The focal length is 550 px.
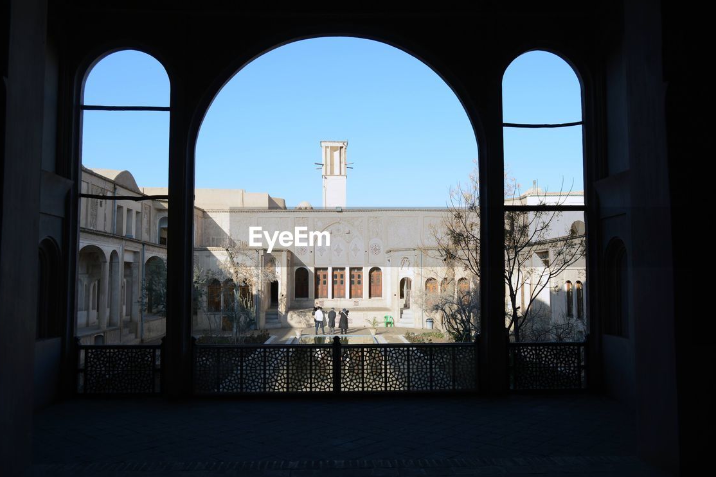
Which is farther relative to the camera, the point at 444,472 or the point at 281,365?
the point at 281,365

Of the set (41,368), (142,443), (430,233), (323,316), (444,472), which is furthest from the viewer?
(430,233)

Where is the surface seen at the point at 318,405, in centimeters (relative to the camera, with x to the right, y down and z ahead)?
(-51, 214, 710)

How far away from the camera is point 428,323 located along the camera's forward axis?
24434 mm

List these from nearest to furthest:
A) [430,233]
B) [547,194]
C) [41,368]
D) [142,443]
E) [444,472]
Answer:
[444,472] → [142,443] → [41,368] → [547,194] → [430,233]

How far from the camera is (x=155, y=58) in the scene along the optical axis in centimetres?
769

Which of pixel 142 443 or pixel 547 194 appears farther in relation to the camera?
pixel 547 194

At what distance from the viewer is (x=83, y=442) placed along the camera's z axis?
5.46m

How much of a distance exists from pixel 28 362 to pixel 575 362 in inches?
262

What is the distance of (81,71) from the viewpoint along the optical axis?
7620 millimetres

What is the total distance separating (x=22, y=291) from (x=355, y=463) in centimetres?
303

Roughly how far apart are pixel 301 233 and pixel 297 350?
1038 inches

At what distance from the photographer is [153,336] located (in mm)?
22280

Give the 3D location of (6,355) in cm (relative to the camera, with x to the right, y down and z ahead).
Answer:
(-255, 85, 401)

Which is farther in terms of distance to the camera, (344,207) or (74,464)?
(344,207)

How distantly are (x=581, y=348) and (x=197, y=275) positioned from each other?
811 inches

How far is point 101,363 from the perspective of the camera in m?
7.54

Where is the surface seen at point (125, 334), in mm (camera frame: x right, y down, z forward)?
(-8592, 3556, 20369)

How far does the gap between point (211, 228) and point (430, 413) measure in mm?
29135

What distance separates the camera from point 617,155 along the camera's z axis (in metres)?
7.51

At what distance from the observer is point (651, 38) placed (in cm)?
451

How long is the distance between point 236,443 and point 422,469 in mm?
1895

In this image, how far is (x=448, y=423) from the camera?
6.16m
